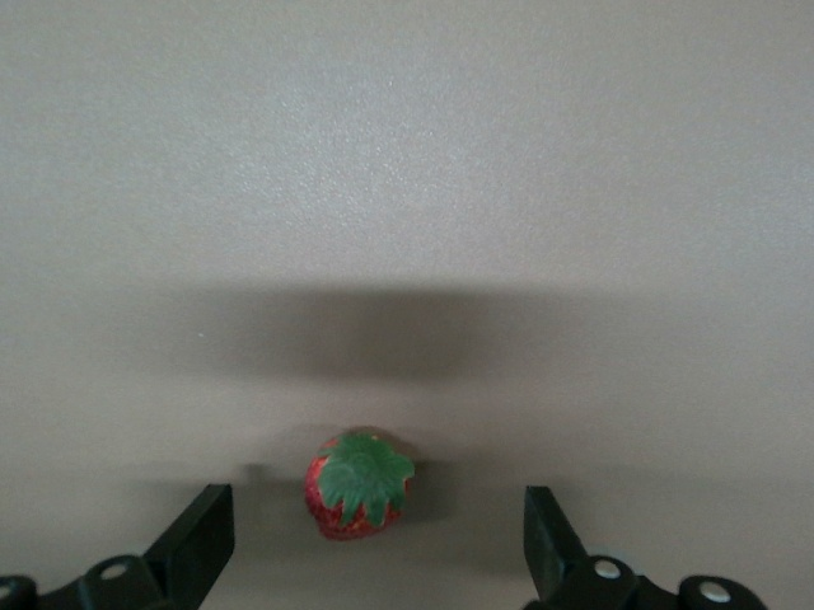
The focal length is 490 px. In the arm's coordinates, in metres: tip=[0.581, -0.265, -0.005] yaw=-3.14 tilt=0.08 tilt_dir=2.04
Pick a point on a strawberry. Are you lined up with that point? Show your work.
Strawberry: pixel (358, 477)
Going straight down, the gripper lands at: (380, 496)
Error right in the picture: about -0.006 m
Error up in the picture: about 0.013 m
Picture right, in the arm's axes = (cos(yaw), sin(yaw)) = (cos(-3.14), sin(-3.14)) = (-1.000, -0.002)
Picture up, in the arm's axes = (-sin(yaw), cos(yaw)) = (0.002, -1.000)
Move = error right * picture right + error up * picture up = -0.006 * (-1.000, -0.002) + 0.013 * (0.002, -1.000) = (0.006, -0.013) m
Target = tip + move = (0.581, -0.265) + (0.006, -0.013) = (0.587, -0.278) m
Length of the move = sqrt(0.006^2 + (-0.013)^2) = 0.014 m
Lined up (within 0.02 m)? 0.014 < 0.02, so yes
